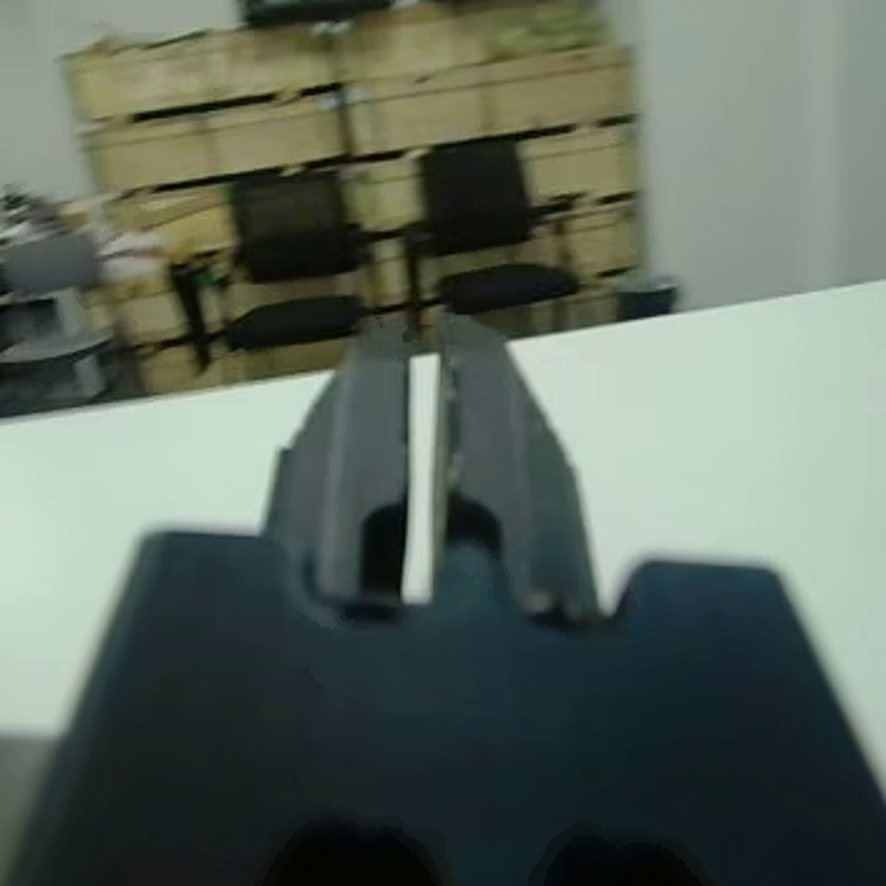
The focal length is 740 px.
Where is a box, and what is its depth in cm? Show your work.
Pixel: (565, 89)
Edges: (488, 101), (630, 80)
Size in the image = sqrt((630 - 488)^2 + (101 - 80)^2) = 144 px
Real size: about 51.0 cm
Distance from the camera = focal length * real size / size in the image = 740 * 51.0 / 144 = 262.1 cm
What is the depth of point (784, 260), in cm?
264.2
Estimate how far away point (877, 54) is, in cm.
229.8
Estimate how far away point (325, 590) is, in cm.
6.3
